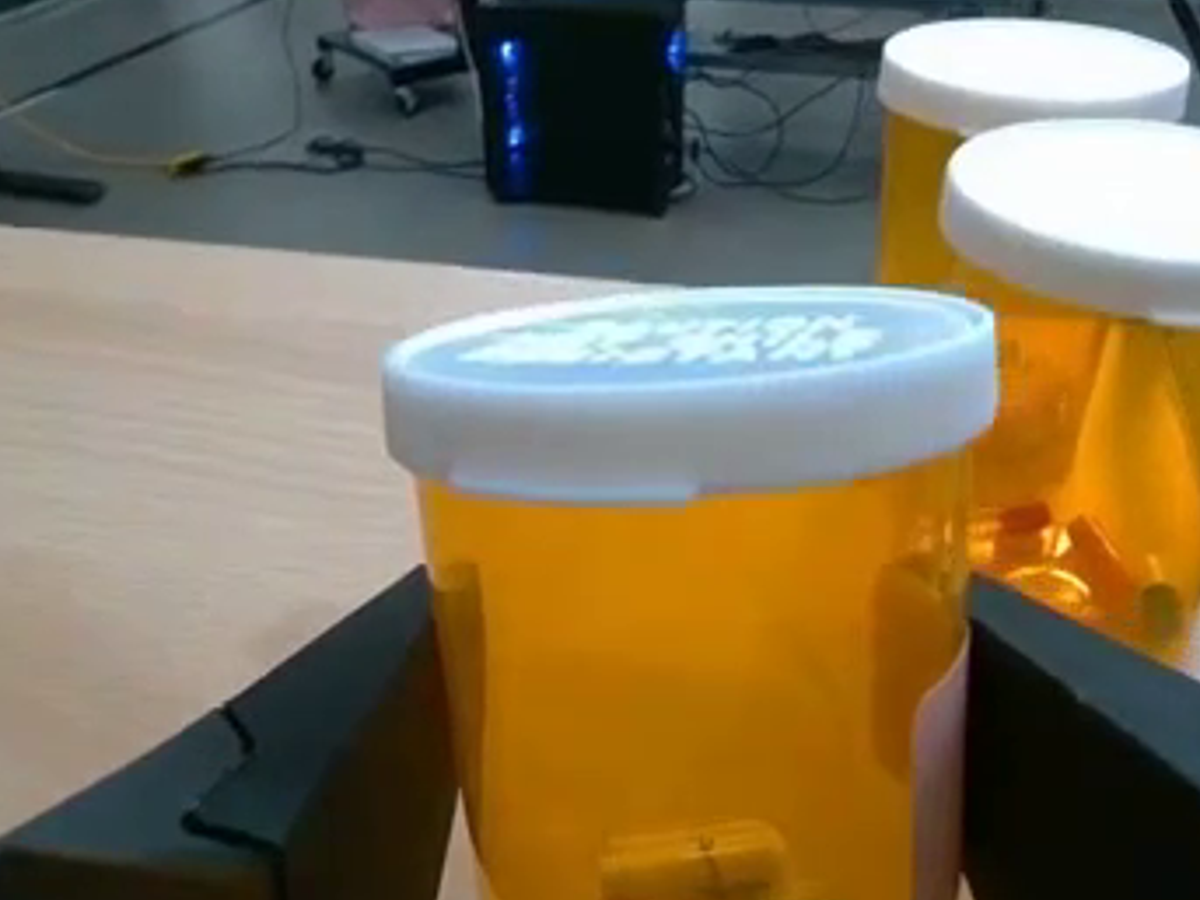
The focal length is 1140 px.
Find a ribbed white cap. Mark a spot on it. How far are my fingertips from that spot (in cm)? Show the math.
Where the fingertips would meet: at (707, 601), depth ≈ 10.9 cm
Ribbed white cap: at (981, 75), depth ≈ 16.6 cm
Forward = object depth − fingertip depth = 16.6 − 10.9 = 5.7 cm
Right of the fingertips ≈ 4.6 cm
Down from the fingertips ≈ -6.7 cm
Straight-line distance = √(forward² + right² + down²) = √(5.7² + 4.6² + (-6.7)²) = 9.9 cm
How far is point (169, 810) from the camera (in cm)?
6.1
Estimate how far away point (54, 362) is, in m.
0.236
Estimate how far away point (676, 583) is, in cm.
7.6
